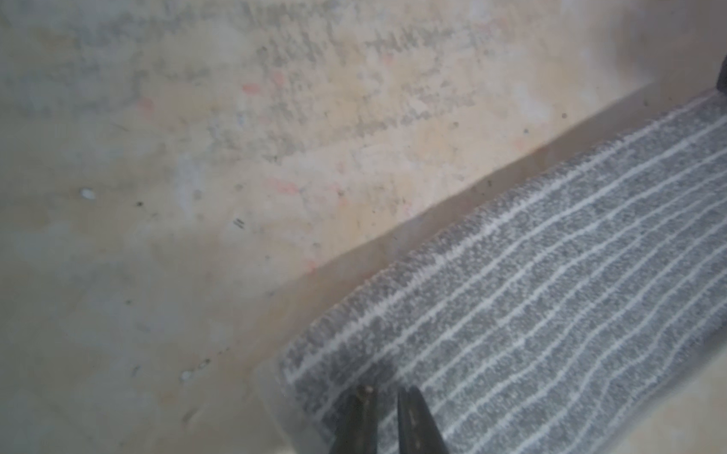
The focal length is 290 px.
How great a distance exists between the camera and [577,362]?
0.12 meters

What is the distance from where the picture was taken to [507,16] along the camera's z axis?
0.430 ft

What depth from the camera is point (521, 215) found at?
118 mm

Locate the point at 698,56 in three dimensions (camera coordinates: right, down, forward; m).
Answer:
(0.196, -0.094, 0.160)

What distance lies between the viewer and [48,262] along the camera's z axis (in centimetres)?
9.1

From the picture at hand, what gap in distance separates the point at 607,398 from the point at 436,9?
18.3 centimetres

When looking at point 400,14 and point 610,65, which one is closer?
point 400,14

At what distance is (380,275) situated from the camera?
0.11m

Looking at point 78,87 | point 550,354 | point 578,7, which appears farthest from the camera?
point 578,7

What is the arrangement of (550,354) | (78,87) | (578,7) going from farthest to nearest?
1. (578,7)
2. (550,354)
3. (78,87)

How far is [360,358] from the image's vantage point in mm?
103

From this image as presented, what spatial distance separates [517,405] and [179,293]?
0.443 ft

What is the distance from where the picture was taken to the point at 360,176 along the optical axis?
4.46 inches

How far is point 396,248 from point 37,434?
12.4 cm

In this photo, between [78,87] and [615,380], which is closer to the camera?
[78,87]

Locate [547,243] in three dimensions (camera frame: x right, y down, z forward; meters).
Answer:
(0.079, 0.007, 0.120)

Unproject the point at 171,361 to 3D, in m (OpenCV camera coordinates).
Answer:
(-0.063, 0.042, 0.098)

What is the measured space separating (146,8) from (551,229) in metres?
0.17

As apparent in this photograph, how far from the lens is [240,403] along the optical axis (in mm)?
103

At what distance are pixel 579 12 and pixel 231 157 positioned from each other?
17.9cm

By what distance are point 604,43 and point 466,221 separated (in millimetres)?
124

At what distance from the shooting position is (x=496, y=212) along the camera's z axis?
4.58 inches

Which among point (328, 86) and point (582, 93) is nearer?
point (328, 86)
